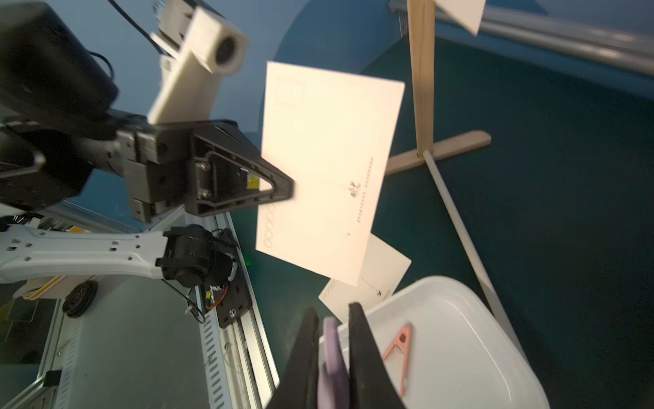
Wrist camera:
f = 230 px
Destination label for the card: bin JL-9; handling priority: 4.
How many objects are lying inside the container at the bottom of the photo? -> One object
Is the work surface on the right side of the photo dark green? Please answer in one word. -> Yes
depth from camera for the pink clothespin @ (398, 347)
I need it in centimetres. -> 33.1 cm
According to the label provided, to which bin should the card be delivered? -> Bin JL-9
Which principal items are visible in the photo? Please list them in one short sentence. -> The photo shows robot arms with grippers, white cards, a white tray, a pinkish-orange clothespin and a wooden stand.
